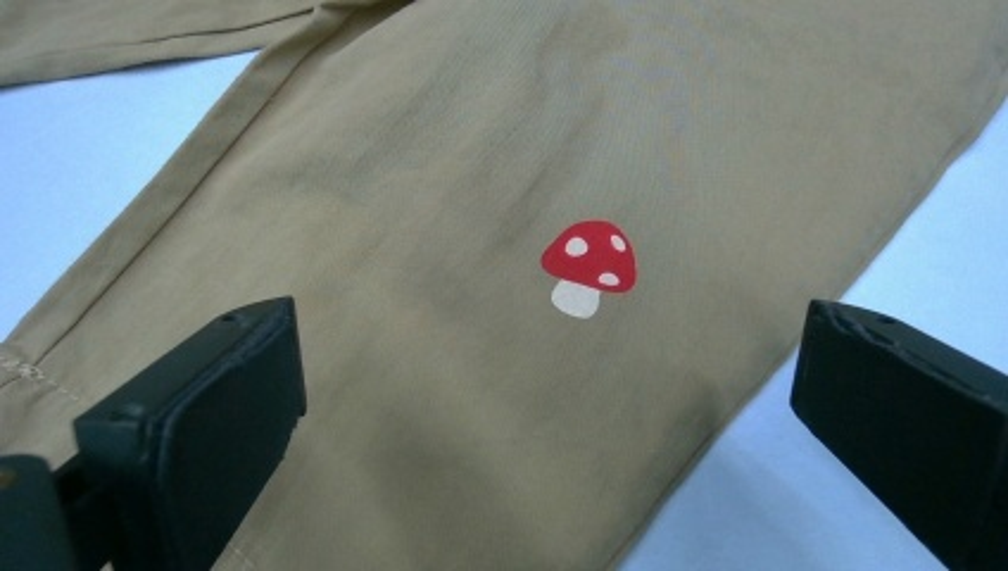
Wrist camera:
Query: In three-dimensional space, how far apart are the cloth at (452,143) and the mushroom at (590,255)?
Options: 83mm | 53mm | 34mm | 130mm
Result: 53mm
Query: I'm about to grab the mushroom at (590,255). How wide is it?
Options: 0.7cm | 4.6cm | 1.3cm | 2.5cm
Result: 2.5cm
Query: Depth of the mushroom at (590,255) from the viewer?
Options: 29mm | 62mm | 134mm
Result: 134mm
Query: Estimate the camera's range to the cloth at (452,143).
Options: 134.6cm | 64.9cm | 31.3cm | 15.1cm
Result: 15.1cm
